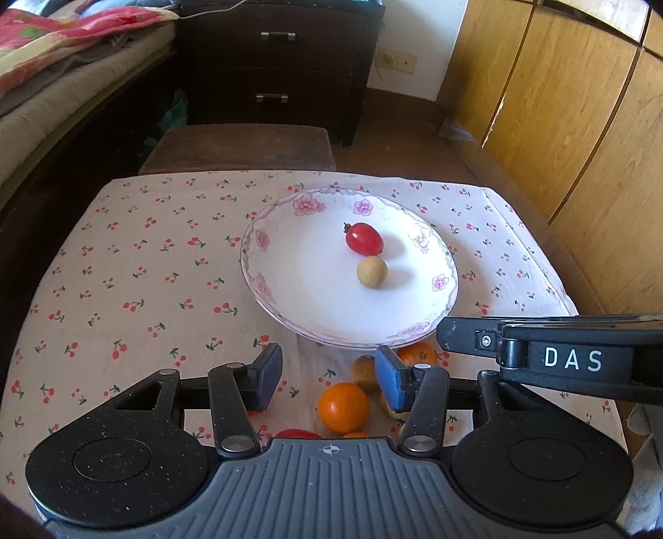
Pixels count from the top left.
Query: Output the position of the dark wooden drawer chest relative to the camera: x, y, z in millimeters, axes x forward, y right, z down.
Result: (693, -152, -607)
